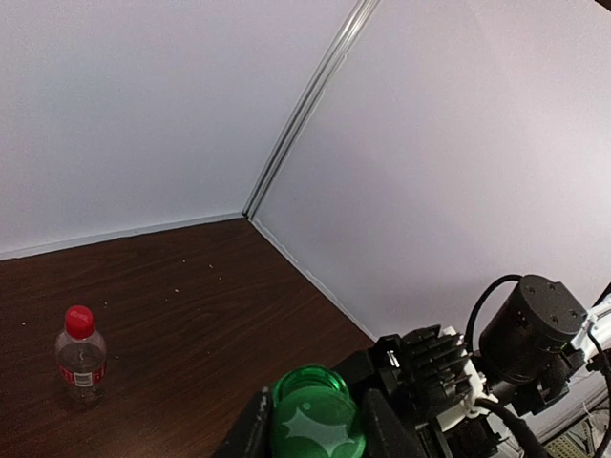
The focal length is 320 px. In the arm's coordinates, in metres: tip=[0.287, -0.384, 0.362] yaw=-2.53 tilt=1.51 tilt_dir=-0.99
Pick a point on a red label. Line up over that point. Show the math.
Red label: pixel (82, 375)
Where the gripper would land: (317, 405)
Error right in the picture: about -0.145 m
Error up in the picture: about 0.099 m
Picture right, in the arm's axes = (cos(yaw), sin(yaw)) = (cos(-2.53), sin(-2.53)) = (-0.819, -0.574)
Picture up, in the arm's axes = (-sin(yaw), cos(yaw)) = (0.574, -0.819)
Move = error right * picture right + error up * picture up = -0.145 * (-0.819, -0.574) + 0.099 * (0.574, -0.819) = (0.176, 0.002) m
Target = tip + move = (0.287, -0.384) + (0.176, 0.002) = (0.463, -0.382) m
Length of the move = sqrt(0.176^2 + 0.002^2) = 0.176 m
Lined up before moving (within 0.02 m)? 0.176 >= 0.02, so no
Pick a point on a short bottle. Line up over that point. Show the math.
Short bottle: pixel (80, 351)
Where the gripper would land: (317, 405)
Error right in the picture: about -0.152 m
Error up in the picture: about 0.110 m
Picture right, in the arm's axes = (cos(yaw), sin(yaw)) = (cos(-2.53), sin(-2.53)) = (-0.819, -0.574)
Picture up, in the arm's axes = (-sin(yaw), cos(yaw)) = (0.574, -0.819)
Move = error right * picture right + error up * picture up = -0.152 * (-0.819, -0.574) + 0.110 * (0.574, -0.819) = (0.188, -0.003) m
Target = tip + move = (0.287, -0.384) + (0.188, -0.003) = (0.475, -0.387) m
Length of the move = sqrt(0.188^2 + (-0.003)^2) = 0.188 m
Lined up before moving (within 0.02 m)? 0.188 >= 0.02, so no
